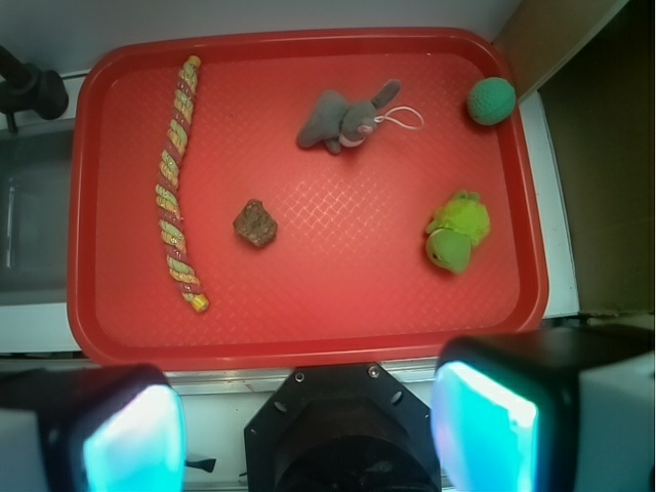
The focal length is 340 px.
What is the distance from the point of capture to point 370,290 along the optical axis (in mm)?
286

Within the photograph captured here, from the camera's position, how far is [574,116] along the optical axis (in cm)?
28.6

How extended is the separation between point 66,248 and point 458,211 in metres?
0.344

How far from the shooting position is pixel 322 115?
27.8 cm

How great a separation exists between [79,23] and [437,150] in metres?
0.337

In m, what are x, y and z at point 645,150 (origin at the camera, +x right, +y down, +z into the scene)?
(0.248, -0.075, 0.222)

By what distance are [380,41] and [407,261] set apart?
0.673ft

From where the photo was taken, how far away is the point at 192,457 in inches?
10.67

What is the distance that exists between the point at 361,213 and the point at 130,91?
24.4cm

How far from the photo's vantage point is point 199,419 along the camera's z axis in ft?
0.902

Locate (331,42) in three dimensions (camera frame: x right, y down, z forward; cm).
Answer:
(1.8, -19.2, 30.3)

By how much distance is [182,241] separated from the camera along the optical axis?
0.916ft

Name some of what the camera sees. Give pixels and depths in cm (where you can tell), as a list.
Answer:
- brown rock (254, 221): 26.8 cm
- grey plush elephant (346, 117): 27.1 cm
- multicolored rope (169, 192)
- green plush turtle (455, 233): 26.2 cm
- green knitted ball (490, 101): 29.0 cm
- red tray (306, 343): 27.6 cm

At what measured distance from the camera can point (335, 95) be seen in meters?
0.283

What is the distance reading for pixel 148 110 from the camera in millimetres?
304
